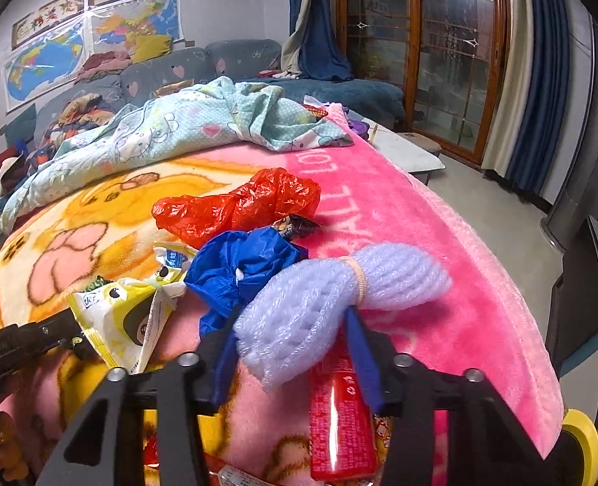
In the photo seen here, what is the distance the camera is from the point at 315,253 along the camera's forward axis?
21.0 centimetres

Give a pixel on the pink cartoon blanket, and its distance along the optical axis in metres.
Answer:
[454, 243], 0.215 metres

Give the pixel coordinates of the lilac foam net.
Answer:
(331, 292)

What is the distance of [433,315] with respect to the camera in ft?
0.528

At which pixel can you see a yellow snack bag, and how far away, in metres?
[121, 325], 0.126 metres

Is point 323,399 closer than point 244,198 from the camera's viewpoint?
Yes

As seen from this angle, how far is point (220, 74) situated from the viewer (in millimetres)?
2077

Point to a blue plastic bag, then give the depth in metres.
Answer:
(236, 271), 0.152 metres

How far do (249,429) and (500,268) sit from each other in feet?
0.816

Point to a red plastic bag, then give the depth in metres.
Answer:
[240,206], 0.203 metres

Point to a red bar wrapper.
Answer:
[339,411]

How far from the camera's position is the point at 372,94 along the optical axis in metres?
1.558

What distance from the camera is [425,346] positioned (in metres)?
0.144

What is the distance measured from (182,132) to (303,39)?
226.0 centimetres

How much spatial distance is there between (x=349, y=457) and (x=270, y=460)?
50 mm

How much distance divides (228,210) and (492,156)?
6.571 ft

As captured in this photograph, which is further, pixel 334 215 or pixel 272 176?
pixel 334 215

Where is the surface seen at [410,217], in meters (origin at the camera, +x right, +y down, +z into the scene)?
(0.116, -0.027, 0.244)

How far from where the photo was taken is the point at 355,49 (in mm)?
1991

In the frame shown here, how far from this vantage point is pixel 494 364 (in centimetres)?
11.8

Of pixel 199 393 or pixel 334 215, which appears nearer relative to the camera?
pixel 199 393

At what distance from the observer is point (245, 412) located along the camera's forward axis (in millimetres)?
117

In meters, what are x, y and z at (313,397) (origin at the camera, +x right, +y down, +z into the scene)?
(0.007, 0.073, 0.104)
